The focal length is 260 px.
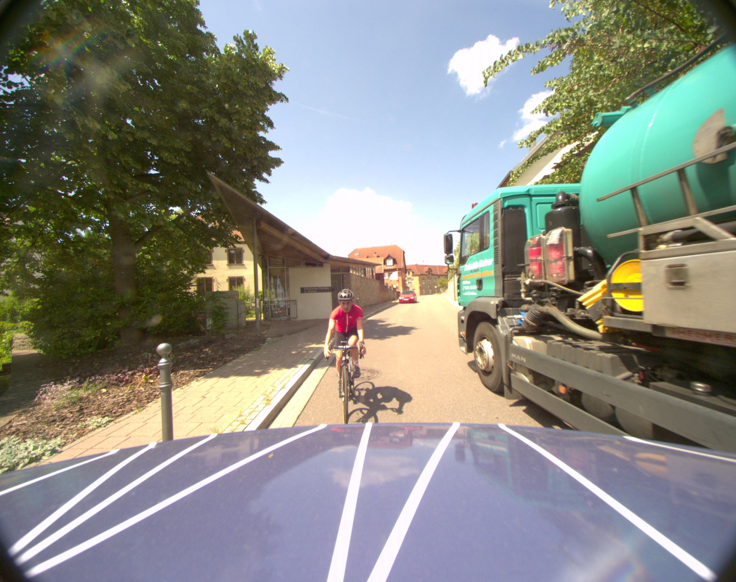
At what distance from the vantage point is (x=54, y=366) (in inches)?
278

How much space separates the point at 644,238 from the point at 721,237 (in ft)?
1.43

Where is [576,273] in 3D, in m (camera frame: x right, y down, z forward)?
(1.96, -0.19, 2.45)

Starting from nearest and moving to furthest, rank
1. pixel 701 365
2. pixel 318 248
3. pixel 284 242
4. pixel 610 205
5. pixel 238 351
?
1. pixel 701 365
2. pixel 610 205
3. pixel 238 351
4. pixel 284 242
5. pixel 318 248

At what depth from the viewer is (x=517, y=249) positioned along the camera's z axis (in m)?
2.98

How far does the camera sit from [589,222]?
8.23ft

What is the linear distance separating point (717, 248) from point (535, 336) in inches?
61.4

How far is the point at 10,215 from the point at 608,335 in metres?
14.5

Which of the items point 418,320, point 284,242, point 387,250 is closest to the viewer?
point 284,242

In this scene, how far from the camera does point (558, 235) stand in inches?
117

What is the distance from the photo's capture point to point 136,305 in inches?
309

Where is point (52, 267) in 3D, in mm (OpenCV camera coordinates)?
(-13014, -1089, 10604)

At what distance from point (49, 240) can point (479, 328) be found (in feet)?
52.2

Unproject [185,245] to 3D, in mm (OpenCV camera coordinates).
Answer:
(-7290, -1913, 10251)

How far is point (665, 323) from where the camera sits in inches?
63.7

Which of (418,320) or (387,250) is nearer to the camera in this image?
(418,320)

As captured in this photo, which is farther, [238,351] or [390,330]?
[390,330]

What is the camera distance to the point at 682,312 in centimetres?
153

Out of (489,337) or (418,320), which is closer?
(489,337)

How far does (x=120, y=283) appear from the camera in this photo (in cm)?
780

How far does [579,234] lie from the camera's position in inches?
109

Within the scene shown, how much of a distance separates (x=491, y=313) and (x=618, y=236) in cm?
157

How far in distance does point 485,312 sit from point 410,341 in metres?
4.71
